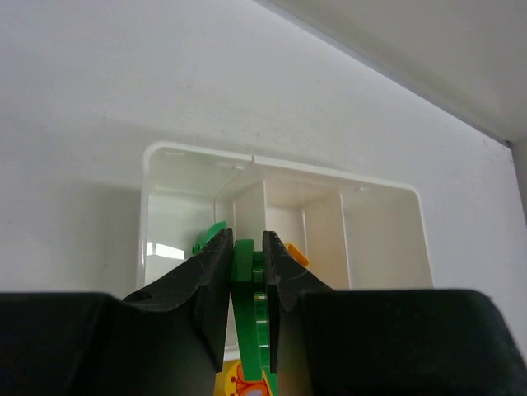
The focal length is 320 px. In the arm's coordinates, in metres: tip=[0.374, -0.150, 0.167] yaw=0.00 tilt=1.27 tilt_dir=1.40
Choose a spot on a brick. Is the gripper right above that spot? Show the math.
Brick: at (244, 281)
Where the gripper would land: (249, 239)
Error right in the picture ≈ -0.008 m
Error up in the picture ≈ -0.022 m
Picture right, in the arm's axes = (cos(yaw), sin(yaw)) = (cos(0.00), sin(0.00)) = (1.000, 0.000)
Picture up, in the arm's axes = (-sin(yaw), cos(yaw)) = (0.000, 1.000)
Move = error right × picture right + error up × picture up = -0.008 × (1.000, 0.000) + (-0.022) × (0.000, 1.000) = (-0.008, -0.022) m
Target = tip + move = (0.374, -0.150) + (-0.008, -0.022) = (0.366, -0.172) m
Length of the move = √((-0.008)² + (-0.022)²) = 0.023 m
Lined up (within 0.02 m)? 0.023 ≥ 0.02, so no
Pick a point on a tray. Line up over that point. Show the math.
Tray: at (387, 239)
Where the gripper would land: (249, 239)
Error right in the picture ≈ 0.224 m
Error up in the picture ≈ 0.045 m
Picture right, in the arm's axes = (cos(yaw), sin(yaw)) = (cos(0.00), sin(0.00)) = (1.000, 0.000)
Picture up, in the arm's axes = (-sin(yaw), cos(yaw)) = (0.000, 1.000)
Move = error right × picture right + error up × picture up = 0.224 × (1.000, 0.000) + 0.045 × (0.000, 1.000) = (0.224, 0.045) m
Target = tip + move = (0.374, -0.150) + (0.224, 0.045) = (0.598, -0.105) m
Length of the move = √(0.224² + 0.045²) = 0.228 m
Lined up before moving (within 0.02 m)? 0.228 ≥ 0.02, so no
